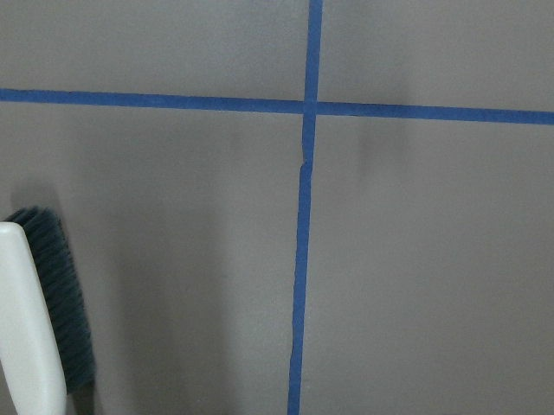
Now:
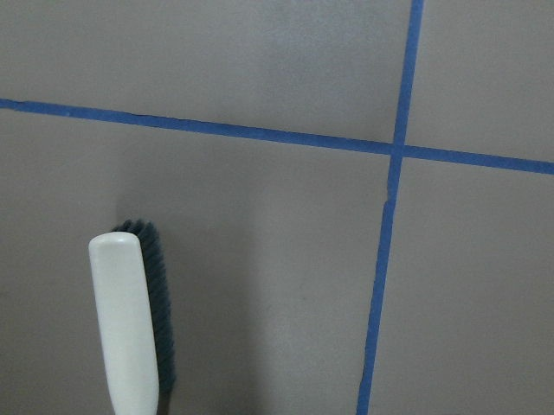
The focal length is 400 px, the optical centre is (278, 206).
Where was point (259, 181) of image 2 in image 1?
[163, 153]
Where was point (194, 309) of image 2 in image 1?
[108, 297]
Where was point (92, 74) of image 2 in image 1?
out of view
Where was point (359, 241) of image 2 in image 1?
[277, 210]
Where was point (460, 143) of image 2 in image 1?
[375, 96]
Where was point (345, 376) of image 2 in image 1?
[275, 352]
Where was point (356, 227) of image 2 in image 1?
[272, 195]
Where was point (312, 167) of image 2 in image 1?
[220, 134]
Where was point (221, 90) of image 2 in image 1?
[111, 55]
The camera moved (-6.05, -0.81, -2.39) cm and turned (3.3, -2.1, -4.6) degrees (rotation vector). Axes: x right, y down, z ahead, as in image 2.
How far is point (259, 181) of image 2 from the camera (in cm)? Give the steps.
In image 1: (163, 153)
Lens distortion: small
Corrected for the turn = (163, 153) rotated by (-3.3, 2.1, 4.6) degrees = (183, 168)
Parallax in x = 183 - 259 = -76 px
Pixels from centre = 183 - 278 = -95 px
Depth = (focal length × move right - pixels from centre × move ahead) / parallax = (400 × (-6.05) - (-95) × (-2.39)) / (-76) = (-2420 - 227.05) / (-76) = -2647.05 / (-76) = 34.8 cm
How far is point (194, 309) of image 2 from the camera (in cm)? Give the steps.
In image 1: (108, 297)
Lens distortion: small
Corrected for the turn = (108, 297) rotated by (-3.3, 2.1, 4.6) degrees = (115, 307)
Parallax in x = 115 - 194 = -79 px
Pixels from centre = 115 - 278 = -163 px
Depth = (focal length × move right - pixels from centre × move ahead) / parallax = (400 × (-6.05) - (-163) × (-2.39)) / (-79) = (-2420 - 389.57) / (-79) = -2809.57 / (-79) = 35.6 cm
